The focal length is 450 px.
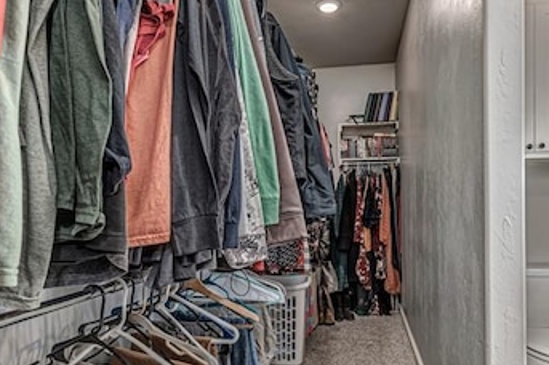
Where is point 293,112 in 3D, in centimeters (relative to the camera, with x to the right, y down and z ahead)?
(7, -25, 166)

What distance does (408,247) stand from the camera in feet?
10.6

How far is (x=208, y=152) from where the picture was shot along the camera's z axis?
3.02 ft

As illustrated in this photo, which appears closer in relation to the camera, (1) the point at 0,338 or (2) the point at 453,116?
(1) the point at 0,338

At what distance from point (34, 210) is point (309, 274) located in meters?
2.49

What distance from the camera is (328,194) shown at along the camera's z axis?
194cm

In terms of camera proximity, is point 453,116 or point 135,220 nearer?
point 135,220

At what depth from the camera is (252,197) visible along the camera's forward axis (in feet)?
3.73

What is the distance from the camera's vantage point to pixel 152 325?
1.22 meters

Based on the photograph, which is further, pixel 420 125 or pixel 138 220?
pixel 420 125

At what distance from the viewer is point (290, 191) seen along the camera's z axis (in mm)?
1297

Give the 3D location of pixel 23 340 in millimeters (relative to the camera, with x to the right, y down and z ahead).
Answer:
(-616, 391, 1127)

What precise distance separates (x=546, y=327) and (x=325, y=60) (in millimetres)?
2994

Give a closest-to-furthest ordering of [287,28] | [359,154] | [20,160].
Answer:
[20,160] < [287,28] < [359,154]

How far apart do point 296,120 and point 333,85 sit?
3.11 m

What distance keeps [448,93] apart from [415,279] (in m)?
1.49

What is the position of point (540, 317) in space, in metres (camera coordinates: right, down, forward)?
(1.41, 0.72, 2.28)

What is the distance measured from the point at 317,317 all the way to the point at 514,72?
277cm

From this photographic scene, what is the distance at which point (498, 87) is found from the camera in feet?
4.09

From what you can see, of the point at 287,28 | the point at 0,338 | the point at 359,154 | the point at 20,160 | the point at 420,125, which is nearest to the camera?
the point at 20,160

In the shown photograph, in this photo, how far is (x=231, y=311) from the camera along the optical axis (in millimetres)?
1532

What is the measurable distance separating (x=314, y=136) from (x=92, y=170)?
4.41 ft

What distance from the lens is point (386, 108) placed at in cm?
424
